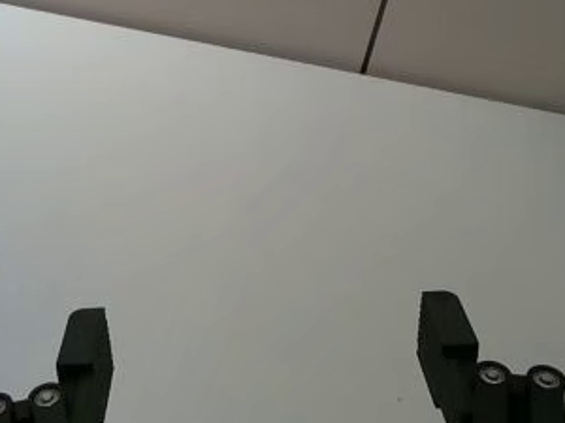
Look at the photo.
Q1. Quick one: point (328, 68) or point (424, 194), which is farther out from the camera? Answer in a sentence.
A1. The farther one is point (328, 68).

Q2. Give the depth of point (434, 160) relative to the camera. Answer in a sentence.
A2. I'd estimate 49.0 cm.

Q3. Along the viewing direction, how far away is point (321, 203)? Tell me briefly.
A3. About 43.6 cm.

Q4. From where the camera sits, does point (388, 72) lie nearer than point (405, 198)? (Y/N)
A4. N.

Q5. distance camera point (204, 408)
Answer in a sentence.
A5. Its depth is about 32.0 cm.

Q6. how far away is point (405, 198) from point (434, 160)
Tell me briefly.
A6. approx 5.0 cm

